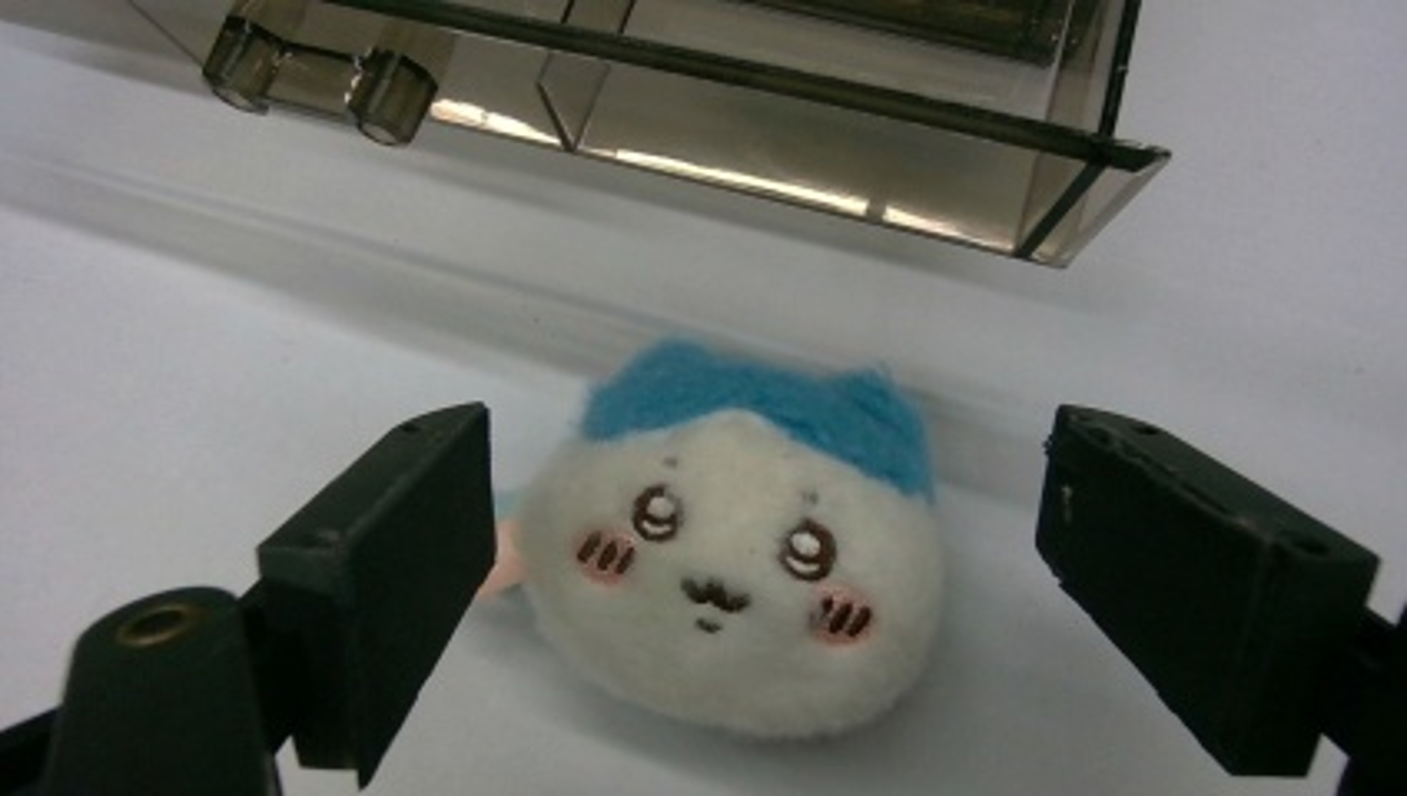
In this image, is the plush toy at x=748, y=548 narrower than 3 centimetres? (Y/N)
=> N
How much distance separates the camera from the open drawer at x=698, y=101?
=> 9.2 centimetres
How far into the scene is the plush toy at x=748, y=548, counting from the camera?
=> 9.3 centimetres
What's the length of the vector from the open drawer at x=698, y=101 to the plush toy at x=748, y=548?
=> 5.8 centimetres
